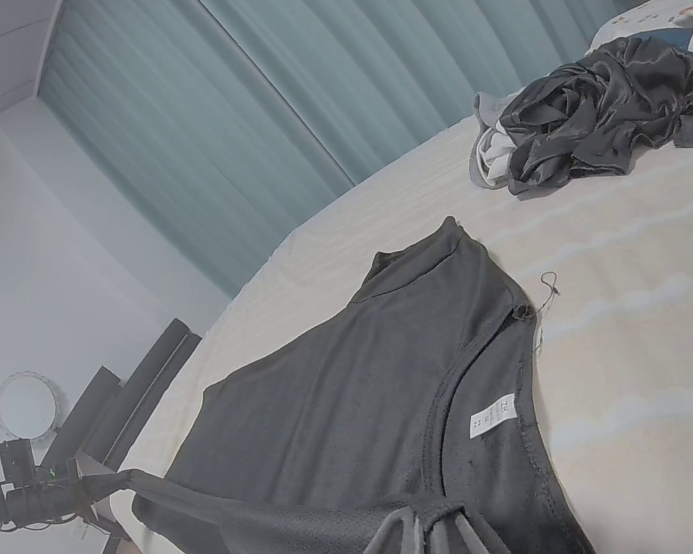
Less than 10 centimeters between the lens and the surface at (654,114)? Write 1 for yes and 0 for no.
0
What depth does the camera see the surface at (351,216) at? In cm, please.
Approximately 96.6 centimeters.
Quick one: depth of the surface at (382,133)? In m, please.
Approximately 1.608 meters.
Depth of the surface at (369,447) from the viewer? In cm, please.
Approximately 21.5 centimeters.
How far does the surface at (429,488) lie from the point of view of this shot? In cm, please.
Approximately 15.3 centimeters.
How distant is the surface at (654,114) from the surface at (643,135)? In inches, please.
Approximately 1.8 inches.
